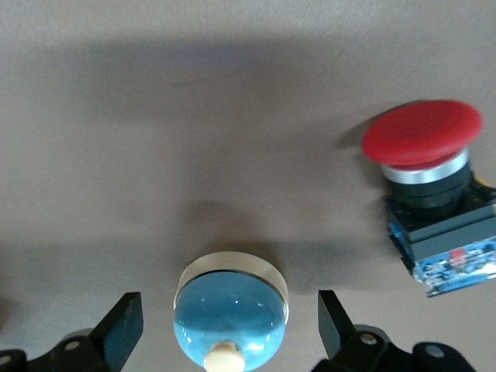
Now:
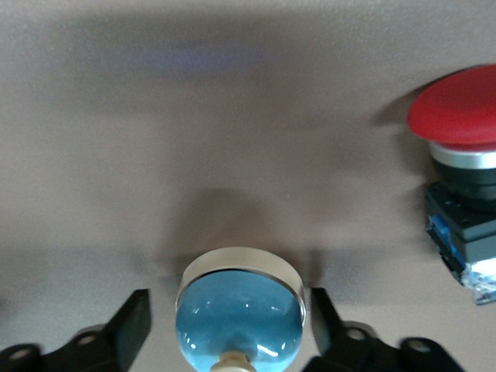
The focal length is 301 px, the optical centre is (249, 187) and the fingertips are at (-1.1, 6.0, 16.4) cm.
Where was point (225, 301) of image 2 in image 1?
[217, 298]
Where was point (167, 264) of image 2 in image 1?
[166, 267]
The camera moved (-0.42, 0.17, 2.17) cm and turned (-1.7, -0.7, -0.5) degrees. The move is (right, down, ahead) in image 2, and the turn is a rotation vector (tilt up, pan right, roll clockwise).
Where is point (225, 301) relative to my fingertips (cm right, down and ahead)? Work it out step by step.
Match in image 1: (217, 298)
Lens distortion: small
With the camera's turn undone = (217, 298) rotated by (1.7, 0.7, 0.5) degrees = (220, 288)
Shift in y = 288 − 301 = -13 px
Pixels from centre = 288 − 187 = 101 px
Depth = (focal length × move down − pixels from centre × move ahead) / shift = (301 × 0.17 − 101 × 2.17) / (-13) = (51.17 − 219.17) / (-13) = -168 / (-13) = 12.9 cm
Right of the camera = (x − centre x) × depth / focal length = (225 − 249) × 12.9 / 301 = -1.0 cm
Down from the camera = (y − centre y) × depth / focal length = (301 − 187) × 12.9 / 301 = 4.9 cm
Offset = (right, down, depth) − fingertips = (-1.0, 4.9, 12.9) − (-1.1, 6.0, 16.4) = (0.1, -1.1, -3.5) cm
Would closing now pinch that exact spot? maybe
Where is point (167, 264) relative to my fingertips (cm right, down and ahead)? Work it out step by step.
Match in image 1: (166, 267)
Lens distortion: small
With the camera's turn undone = (166, 267) rotated by (1.7, 0.7, 0.5) degrees = (170, 257)
Shift in y = 257 − 264 = -7 px, too small to triangulate
Estimated depth ≈ 14.7 cm
Right of the camera = (x − centre x) × depth / focal length = (167 − 249) × 14.7 / 301 = -4.0 cm
Down from the camera = (y − centre y) × depth / focal length = (264 − 187) × 14.7 / 301 = 3.8 cm
Offset = (right, down, depth) − fingertips = (-4.0, 3.8, 14.7) − (-1.1, 6.0, 16.4) = (-2.9, -2.2, -1.7) cm
Would closing now pinch that exact spot? no
